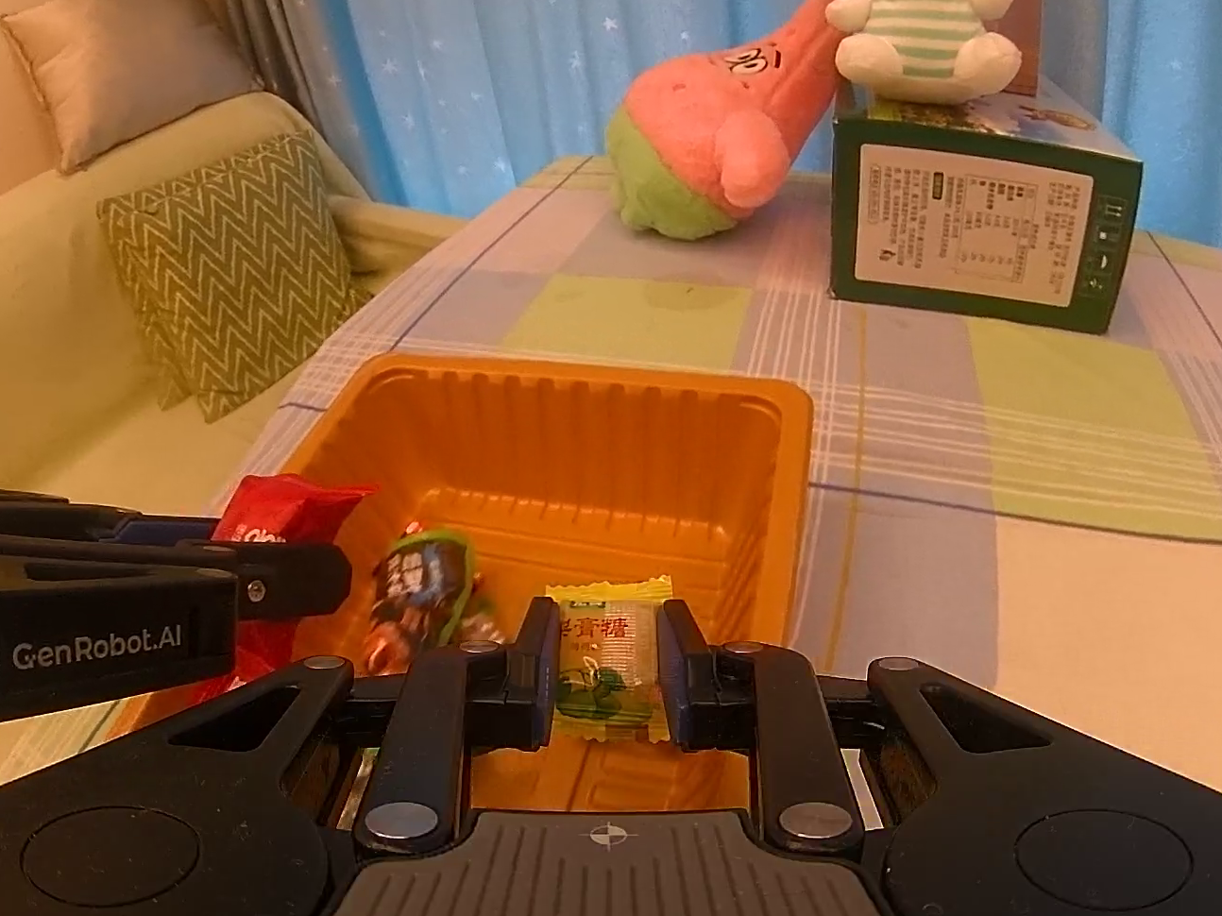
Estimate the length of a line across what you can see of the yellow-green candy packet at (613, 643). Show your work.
Physical size ~ 3.4 cm
Edges: (607, 582), (624, 741)
Apparent size = sqrt((624 - 607)**2 + (741 - 582)**2) = 160 px
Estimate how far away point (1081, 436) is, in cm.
32.9
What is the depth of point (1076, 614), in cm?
25.4
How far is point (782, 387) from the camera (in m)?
0.290
